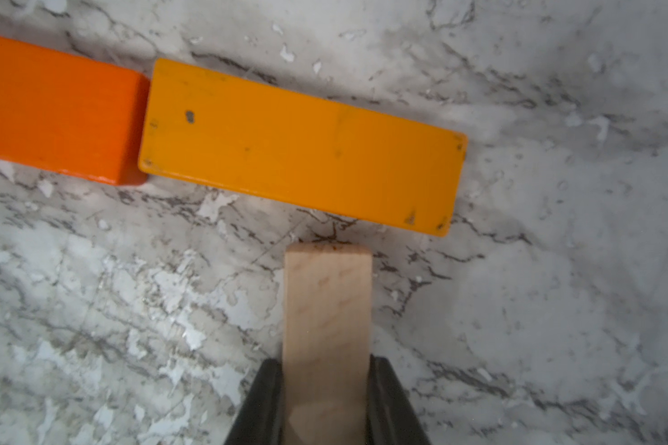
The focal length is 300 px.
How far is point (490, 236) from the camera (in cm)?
10.2
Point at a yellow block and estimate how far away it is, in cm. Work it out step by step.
Position in the image: (235, 134)
Edges: (146, 113), (458, 181)
Size in the image = √((458 − 146)² + (181 − 113)²) = 319 px
Actual size ≈ 8.6 cm
Depth = focal length × actual size ÷ size in the image = 300 × 8.6 ÷ 319 = 8.1 cm
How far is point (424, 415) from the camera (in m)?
0.10
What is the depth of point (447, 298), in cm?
10.2
